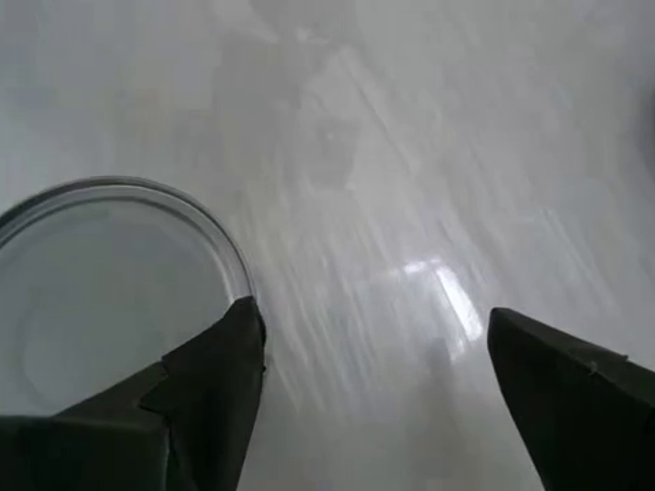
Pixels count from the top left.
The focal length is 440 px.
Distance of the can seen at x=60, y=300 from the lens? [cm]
Approximately 12.9 cm.
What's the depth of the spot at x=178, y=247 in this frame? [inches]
Approximately 5.3 in.
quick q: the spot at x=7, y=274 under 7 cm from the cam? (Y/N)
N.
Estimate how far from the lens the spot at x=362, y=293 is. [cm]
Approximately 14.1 cm.
